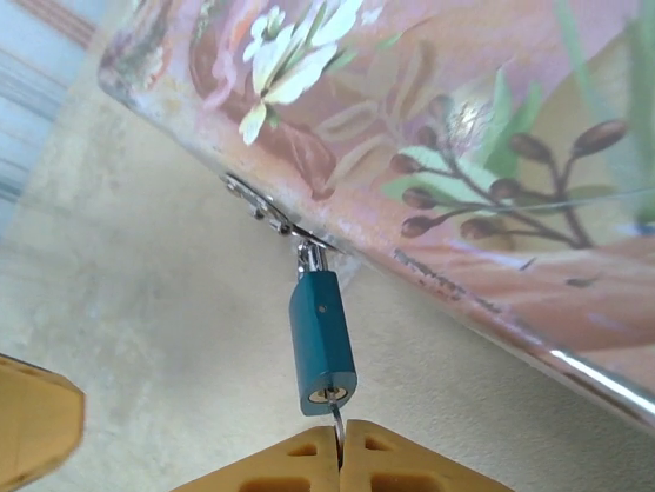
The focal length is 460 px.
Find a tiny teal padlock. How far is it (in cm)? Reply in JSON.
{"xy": [325, 365], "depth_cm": 8.9}
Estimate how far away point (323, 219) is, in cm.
7.3
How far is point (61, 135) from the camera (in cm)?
51.0
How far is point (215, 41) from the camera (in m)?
0.112
